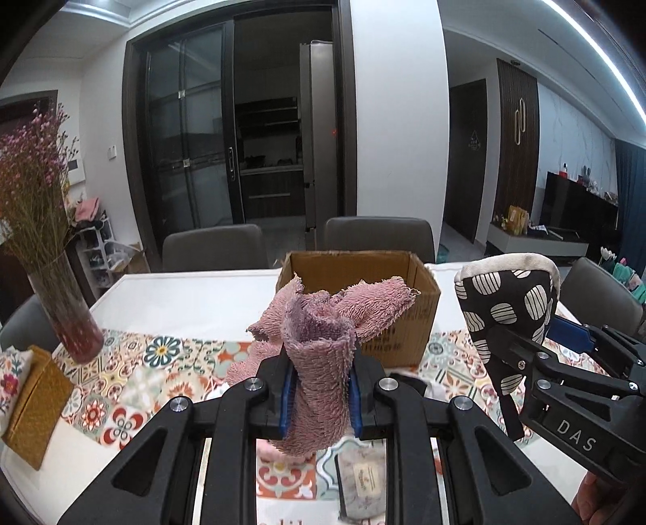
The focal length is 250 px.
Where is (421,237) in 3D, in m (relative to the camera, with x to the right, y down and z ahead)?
(0.332, -0.122, 0.759)

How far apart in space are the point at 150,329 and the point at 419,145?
5.067 ft

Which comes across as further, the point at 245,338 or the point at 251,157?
the point at 251,157

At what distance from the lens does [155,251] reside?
5.282ft

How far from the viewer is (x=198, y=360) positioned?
0.41 meters

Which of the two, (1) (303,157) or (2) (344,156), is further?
(1) (303,157)

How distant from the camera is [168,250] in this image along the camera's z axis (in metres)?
0.72

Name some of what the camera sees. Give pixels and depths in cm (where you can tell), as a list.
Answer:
- counter (194,291): 62.2 cm
- box (398,323)

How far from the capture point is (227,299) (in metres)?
0.59

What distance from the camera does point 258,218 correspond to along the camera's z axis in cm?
343.0

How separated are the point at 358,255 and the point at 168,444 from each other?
425mm

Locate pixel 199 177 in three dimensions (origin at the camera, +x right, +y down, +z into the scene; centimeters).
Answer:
(-80.7, -64.8, 142.7)

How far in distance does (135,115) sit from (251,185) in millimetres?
2141

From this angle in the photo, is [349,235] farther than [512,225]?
No

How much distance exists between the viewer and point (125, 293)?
24.06 inches

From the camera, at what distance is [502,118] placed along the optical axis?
5.417ft

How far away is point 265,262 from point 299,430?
0.68 m

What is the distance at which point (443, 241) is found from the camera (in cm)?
274.4
